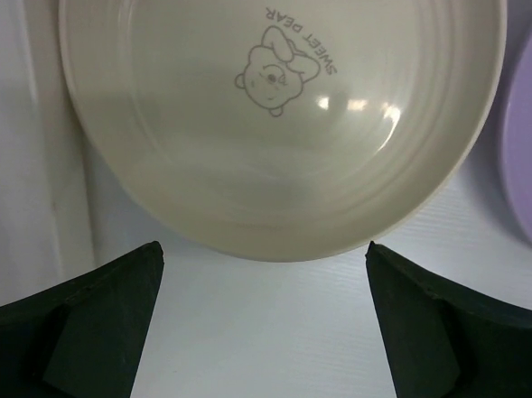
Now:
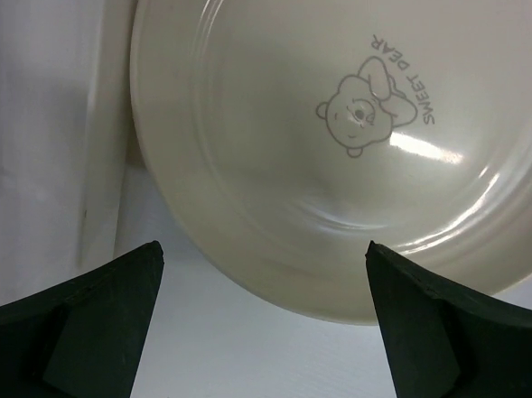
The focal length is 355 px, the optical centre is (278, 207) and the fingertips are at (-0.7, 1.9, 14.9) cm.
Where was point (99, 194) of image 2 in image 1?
[65, 189]
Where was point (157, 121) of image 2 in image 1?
[101, 116]
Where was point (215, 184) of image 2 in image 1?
[165, 164]
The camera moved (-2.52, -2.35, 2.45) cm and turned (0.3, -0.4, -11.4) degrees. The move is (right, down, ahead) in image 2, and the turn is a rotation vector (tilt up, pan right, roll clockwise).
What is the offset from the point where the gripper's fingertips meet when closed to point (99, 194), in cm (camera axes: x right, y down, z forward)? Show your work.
Same point in image 1: (65, 189)
Lens distortion: small
Corrected for the turn = (65, 189) rotated by (-0.3, 0.4, 11.4) degrees = (76, 150)
Disparity in y = 150 - 194 = -44 px
Pixels from centre = 150 - 207 = -57 px
Depth = (focal length · move down - pixels from centre · move ahead) / disparity = (355 · (-2.35) - (-57) · 2.45) / (-44) = (-834.25 - (-139.65)) / (-44) = -694.6 / (-44) = 15.8 cm
Right of the camera = (x - centre x) · depth / focal length = (99 - 278) · 15.8 / 355 = -8.0 cm
Down from the camera = (y - centre y) · depth / focal length = (194 - 207) · 15.8 / 355 = -0.6 cm
Offset = (right, down, depth) - fingertips = (-8.0, -0.6, 15.8) - (-0.7, 1.9, 14.9) = (-7.3, -2.5, 0.9) cm
Between the fingers? no
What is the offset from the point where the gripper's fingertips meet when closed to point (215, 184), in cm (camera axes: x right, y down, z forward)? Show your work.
Same point in image 1: (165, 164)
Lens distortion: small
Corrected for the turn = (165, 164) rotated by (-0.3, 0.4, 11.4) degrees = (178, 145)
Disparity in y = 145 - 184 = -39 px
Pixels from centre = 145 - 207 = -62 px
Depth = (focal length · move down - pixels from centre · move ahead) / disparity = (355 · (-2.35) - (-62) · 2.45) / (-39) = (-834.25 - (-151.9)) / (-39) = -682.35 / (-39) = 17.5 cm
Right of the camera = (x - centre x) · depth / focal length = (215 - 278) · 17.5 / 355 = -3.1 cm
Down from the camera = (y - centre y) · depth / focal length = (184 - 207) · 17.5 / 355 = -1.1 cm
Offset = (right, down, depth) - fingertips = (-3.1, -1.1, 17.5) - (-0.7, 1.9, 14.9) = (-2.4, -3.0, 2.6) cm
Between the fingers? no
